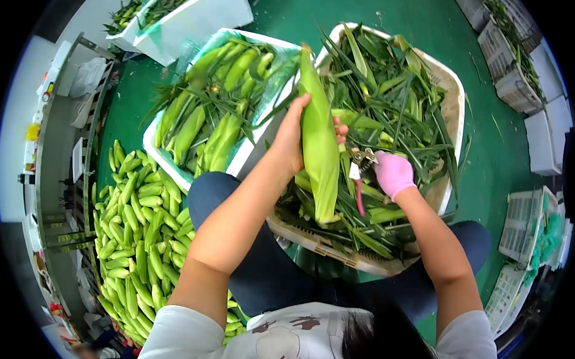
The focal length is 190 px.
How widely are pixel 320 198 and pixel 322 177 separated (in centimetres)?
3.1

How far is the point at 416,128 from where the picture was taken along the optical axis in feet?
1.52

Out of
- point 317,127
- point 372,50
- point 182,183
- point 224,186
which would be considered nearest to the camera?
point 317,127

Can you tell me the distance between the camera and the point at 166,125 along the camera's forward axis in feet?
1.96

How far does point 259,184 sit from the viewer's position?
11.33 inches

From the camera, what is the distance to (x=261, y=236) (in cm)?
39.4

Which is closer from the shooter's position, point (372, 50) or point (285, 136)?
point (285, 136)

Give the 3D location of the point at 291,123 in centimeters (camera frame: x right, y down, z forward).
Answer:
(0.6, -8.8, 29.0)

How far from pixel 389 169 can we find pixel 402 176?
0.116 ft

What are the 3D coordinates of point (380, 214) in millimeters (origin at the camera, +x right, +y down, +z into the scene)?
(241, 93, 447)

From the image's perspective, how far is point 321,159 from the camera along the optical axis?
0.28 meters

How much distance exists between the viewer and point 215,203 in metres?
0.33

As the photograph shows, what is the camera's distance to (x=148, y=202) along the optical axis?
81.0cm

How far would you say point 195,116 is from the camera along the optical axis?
56.3 centimetres

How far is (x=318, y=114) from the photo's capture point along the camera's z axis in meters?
0.29

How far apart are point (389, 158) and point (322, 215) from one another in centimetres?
22.4

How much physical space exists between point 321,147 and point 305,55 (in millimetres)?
191

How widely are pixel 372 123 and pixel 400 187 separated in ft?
0.73

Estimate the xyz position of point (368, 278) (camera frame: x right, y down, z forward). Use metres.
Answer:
(0.224, 0.276, 0.443)

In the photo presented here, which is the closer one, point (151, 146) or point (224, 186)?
point (224, 186)

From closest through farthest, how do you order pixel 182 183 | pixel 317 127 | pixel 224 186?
1. pixel 317 127
2. pixel 224 186
3. pixel 182 183

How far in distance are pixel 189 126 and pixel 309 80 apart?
45.8 cm
